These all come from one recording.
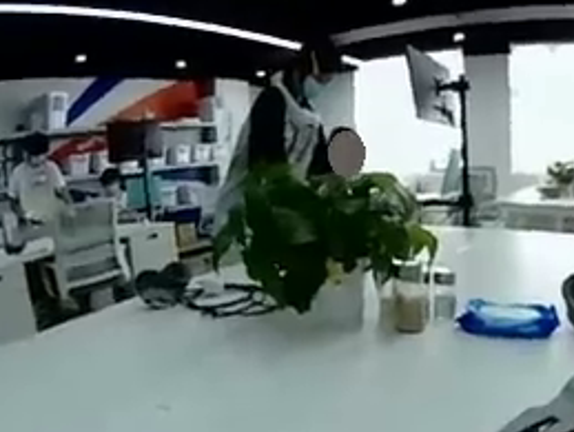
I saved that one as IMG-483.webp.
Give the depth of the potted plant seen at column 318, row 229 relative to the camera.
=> ~75 cm
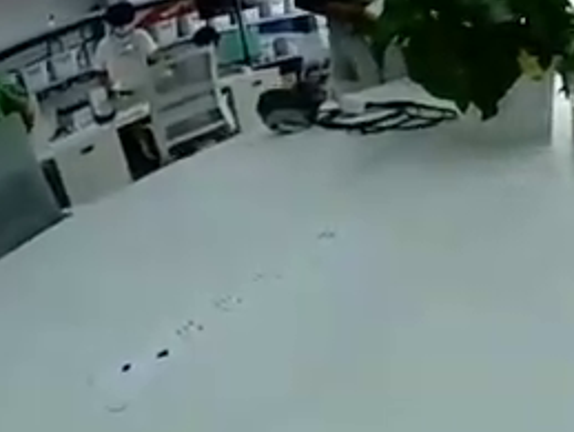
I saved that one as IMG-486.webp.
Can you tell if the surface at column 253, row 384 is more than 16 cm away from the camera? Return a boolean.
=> True
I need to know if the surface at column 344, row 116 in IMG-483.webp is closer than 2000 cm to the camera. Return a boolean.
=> True
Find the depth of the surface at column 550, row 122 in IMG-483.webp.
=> ~496 cm
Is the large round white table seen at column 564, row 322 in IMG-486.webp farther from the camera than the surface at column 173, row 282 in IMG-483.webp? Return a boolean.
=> False
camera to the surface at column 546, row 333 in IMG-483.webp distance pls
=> ~67 cm
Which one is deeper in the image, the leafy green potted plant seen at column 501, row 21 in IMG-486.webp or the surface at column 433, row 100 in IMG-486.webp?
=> The surface at column 433, row 100 in IMG-486.webp
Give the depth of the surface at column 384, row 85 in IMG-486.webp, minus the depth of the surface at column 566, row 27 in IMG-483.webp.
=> -336 cm
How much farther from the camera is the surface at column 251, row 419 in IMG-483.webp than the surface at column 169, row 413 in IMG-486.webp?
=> 26 cm
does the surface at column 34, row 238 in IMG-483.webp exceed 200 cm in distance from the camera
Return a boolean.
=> True
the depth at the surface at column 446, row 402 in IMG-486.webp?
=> ~23 cm
